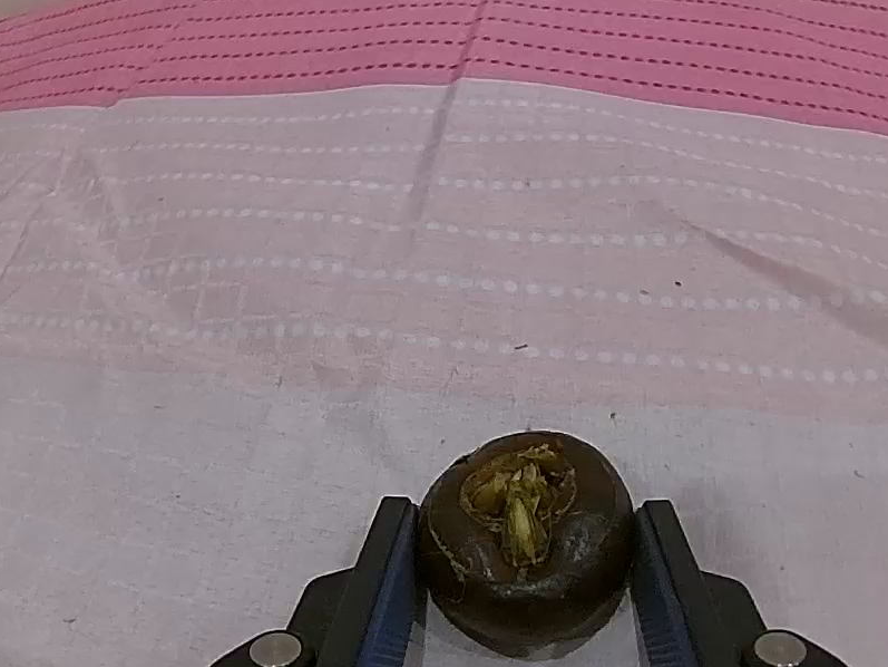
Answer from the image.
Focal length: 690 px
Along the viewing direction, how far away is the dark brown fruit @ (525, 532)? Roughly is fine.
10 cm
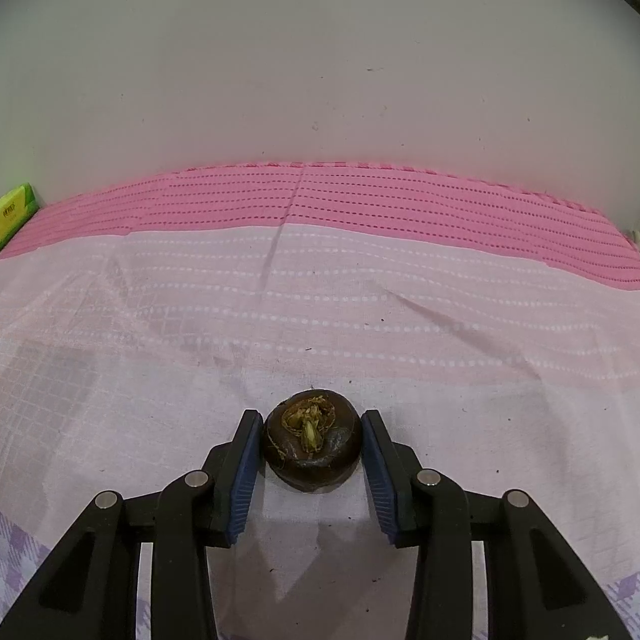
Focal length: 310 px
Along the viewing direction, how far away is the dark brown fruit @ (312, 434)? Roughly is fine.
10 cm
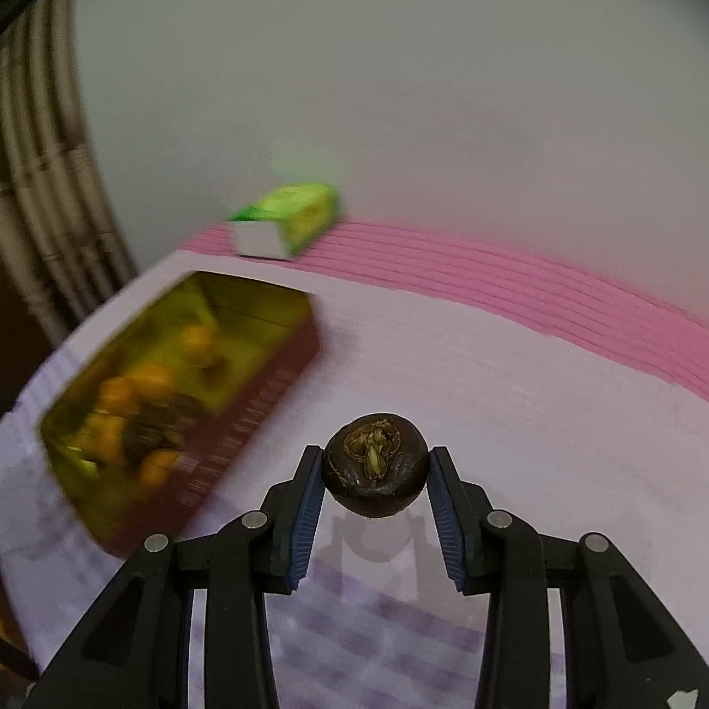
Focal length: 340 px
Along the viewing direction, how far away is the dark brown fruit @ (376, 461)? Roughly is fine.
11 cm
